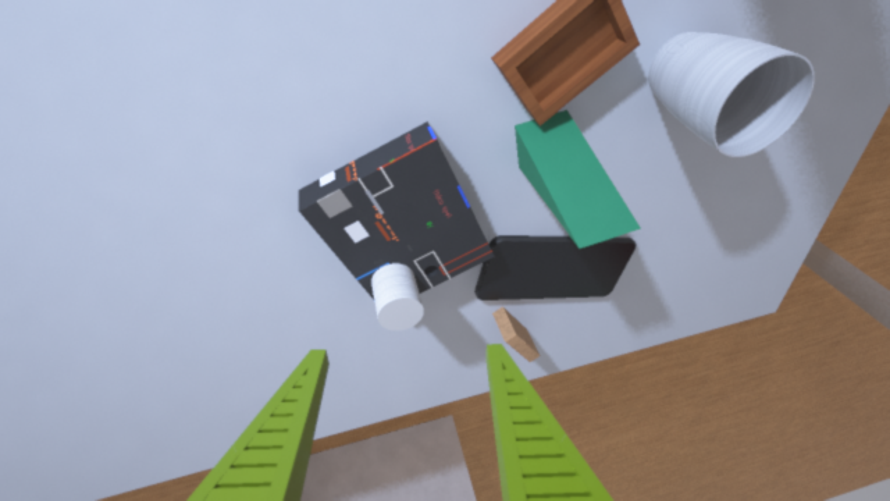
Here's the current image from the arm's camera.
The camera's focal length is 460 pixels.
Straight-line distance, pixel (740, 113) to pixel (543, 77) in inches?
5 inches
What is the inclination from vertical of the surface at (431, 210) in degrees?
90°
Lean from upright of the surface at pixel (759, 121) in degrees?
2°
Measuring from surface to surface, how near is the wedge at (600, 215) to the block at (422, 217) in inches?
2 inches
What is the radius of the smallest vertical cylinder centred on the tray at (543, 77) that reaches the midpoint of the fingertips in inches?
6 inches
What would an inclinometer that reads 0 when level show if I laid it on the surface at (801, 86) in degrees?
89°
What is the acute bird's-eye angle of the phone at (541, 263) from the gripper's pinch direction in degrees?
12°
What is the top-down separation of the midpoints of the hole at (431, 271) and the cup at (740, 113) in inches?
9 inches
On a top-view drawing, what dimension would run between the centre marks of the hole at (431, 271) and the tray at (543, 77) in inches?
7 inches
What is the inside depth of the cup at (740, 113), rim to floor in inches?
3 inches
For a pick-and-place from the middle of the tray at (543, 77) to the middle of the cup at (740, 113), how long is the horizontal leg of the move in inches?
4 inches
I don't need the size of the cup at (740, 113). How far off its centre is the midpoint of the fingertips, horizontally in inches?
9 inches
